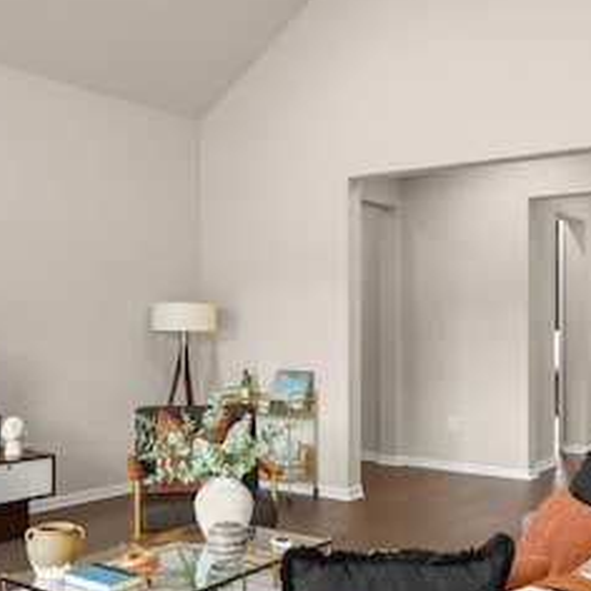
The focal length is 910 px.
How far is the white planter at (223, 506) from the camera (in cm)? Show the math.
Edges: (193, 506), (253, 506)
Physical span: about 23.3 cm
Span in the image = 253 - 193 = 60 px
Depth = focal length * physical span / span in the image = 910 * 23.3 / 60 = 353.4 cm
